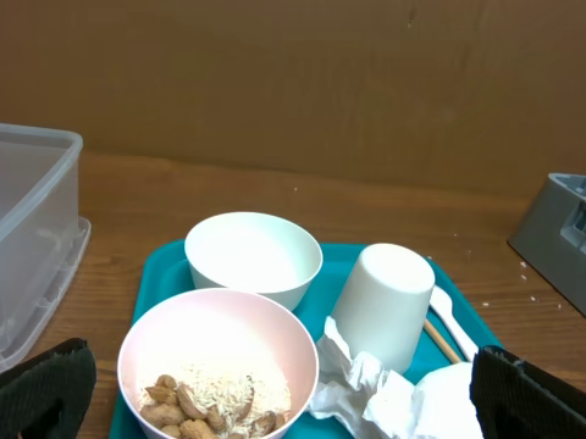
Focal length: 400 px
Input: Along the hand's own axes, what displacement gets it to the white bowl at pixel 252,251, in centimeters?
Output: It's 3.1 cm left, 12.5 cm down and 26.3 cm forward in the gripper's frame.
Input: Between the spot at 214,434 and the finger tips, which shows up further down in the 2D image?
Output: The spot at 214,434 is further down in the 2D image.
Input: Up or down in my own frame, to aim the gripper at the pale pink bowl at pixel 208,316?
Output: Move down.
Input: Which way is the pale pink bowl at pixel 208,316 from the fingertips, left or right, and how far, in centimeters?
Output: That's 5.4 cm left.
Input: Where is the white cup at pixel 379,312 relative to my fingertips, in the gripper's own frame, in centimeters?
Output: Measured from the fingertips in gripper coordinates, the white cup at pixel 379,312 lies 6.7 cm right, 10.9 cm down and 15.1 cm forward.
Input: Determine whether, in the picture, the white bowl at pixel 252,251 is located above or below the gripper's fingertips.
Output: The white bowl at pixel 252,251 appears above the gripper's fingertips in the picture.
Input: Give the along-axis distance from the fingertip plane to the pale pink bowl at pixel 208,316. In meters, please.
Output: About 0.154 m along the axis.
